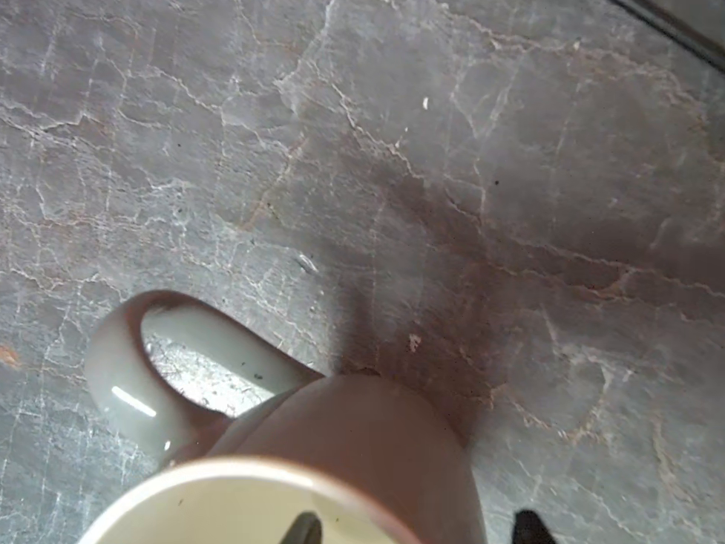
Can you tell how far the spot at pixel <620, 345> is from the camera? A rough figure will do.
0.16 m
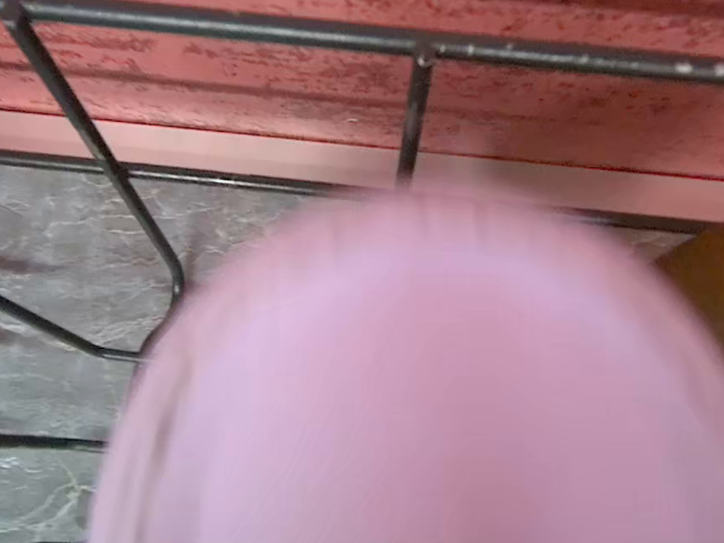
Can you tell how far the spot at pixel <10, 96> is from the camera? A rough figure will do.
0.22 m
